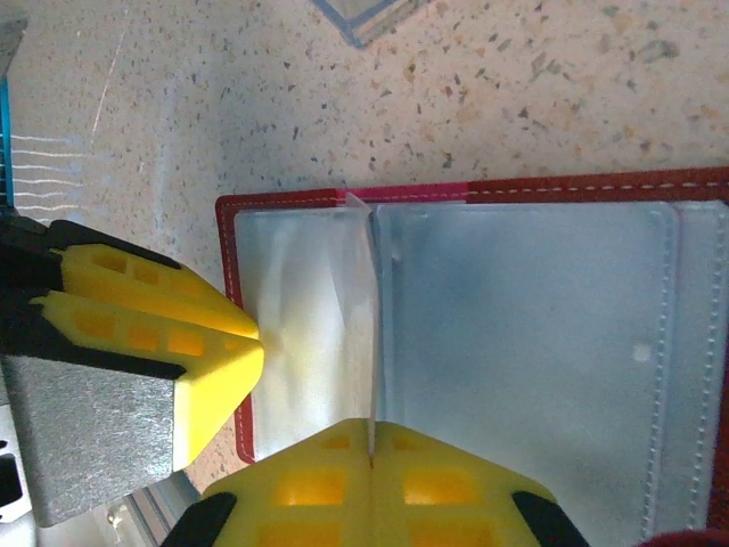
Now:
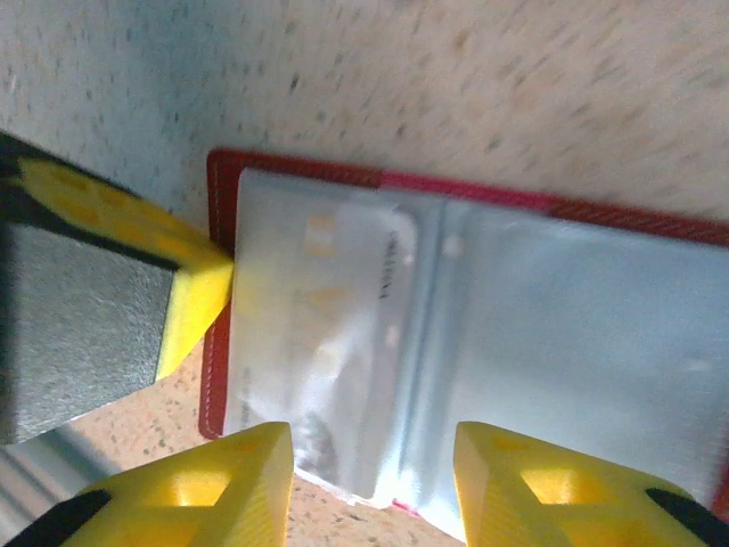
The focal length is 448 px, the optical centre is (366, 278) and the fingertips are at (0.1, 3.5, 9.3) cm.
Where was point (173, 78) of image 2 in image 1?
[222, 144]
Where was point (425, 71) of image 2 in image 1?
[387, 102]
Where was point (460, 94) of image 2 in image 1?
[415, 117]
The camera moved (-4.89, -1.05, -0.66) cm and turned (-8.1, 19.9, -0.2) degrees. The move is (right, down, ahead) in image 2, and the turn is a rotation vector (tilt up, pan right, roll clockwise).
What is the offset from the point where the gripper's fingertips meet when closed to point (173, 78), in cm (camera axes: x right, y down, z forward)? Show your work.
In image 1: (222, 144)
Lens distortion: small
Without the rotation = (222, 144) rotated by (8.1, -19.9, 0.2) degrees = (3, 32)
Shift in x = 3 - 173 = -170 px
Pixels from centre = 3 - 366 = -363 px
Depth = (focal length · move right - pixels from centre · move ahead) / shift = (448 · (-4.89) - (-363) · (-0.66)) / (-170) = (-2190.72 - 239.58) / (-170) = -2430.3 / (-170) = 14.3 cm
Right of the camera = (x - centre x) · depth / focal length = (173 - 366) · 14.3 / 448 = -6.2 cm
Down from the camera = (y - centre y) · depth / focal length = (78 - 278) · 14.3 / 448 = -6.4 cm
From the fingertips = (right, down, depth) - fingertips = (-6.2, -6.4, 14.3) - (0.1, 3.5, 9.3) = (-6.3, -9.9, 5.0) cm
Between the fingers? no
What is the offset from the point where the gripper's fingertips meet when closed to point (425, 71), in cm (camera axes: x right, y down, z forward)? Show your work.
In image 1: (387, 102)
Lens distortion: small
Without the rotation = (387, 102) rotated by (8.1, -19.9, 0.2) degrees = (223, 13)
Shift in x = 223 - 425 = -202 px
Pixels from centre = 223 - 366 = -143 px
Depth = (focal length · move right - pixels from centre · move ahead) / shift = (448 · (-4.89) - (-143) · (-0.66)) / (-202) = (-2190.72 - 94.38) / (-202) = -2285.1 / (-202) = 11.3 cm
Right of the camera = (x - centre x) · depth / focal length = (425 - 366) · 11.3 / 448 = 1.5 cm
Down from the camera = (y - centre y) · depth / focal length = (71 - 278) · 11.3 / 448 = -5.2 cm
From the fingertips = (right, down, depth) - fingertips = (1.5, -5.2, 11.3) - (0.1, 3.5, 9.3) = (1.4, -8.7, 2.0) cm
Between the fingers? no
